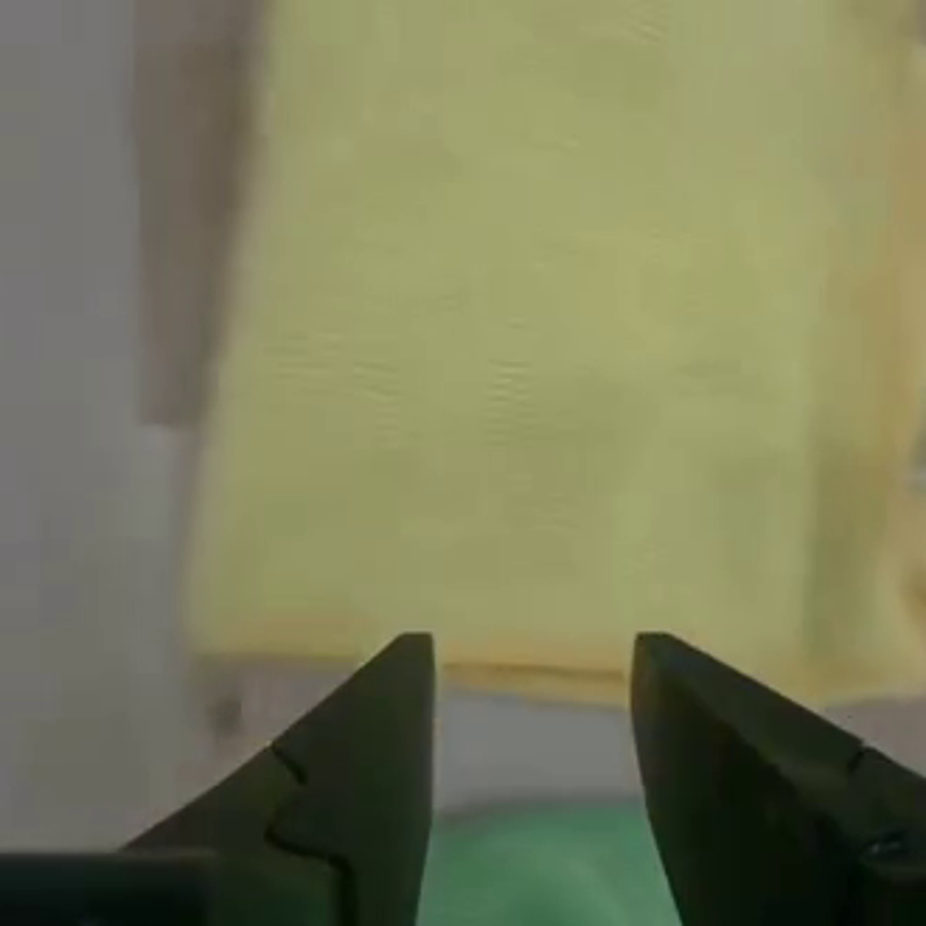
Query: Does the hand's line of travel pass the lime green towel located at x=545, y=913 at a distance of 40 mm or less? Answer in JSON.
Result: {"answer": false}
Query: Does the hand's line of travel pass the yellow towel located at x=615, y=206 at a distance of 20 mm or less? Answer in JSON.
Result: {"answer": false}
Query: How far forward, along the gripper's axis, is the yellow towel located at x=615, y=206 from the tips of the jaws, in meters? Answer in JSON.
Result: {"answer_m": 0.103}
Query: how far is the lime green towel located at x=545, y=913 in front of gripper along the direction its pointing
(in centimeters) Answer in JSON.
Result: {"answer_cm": 3.1}
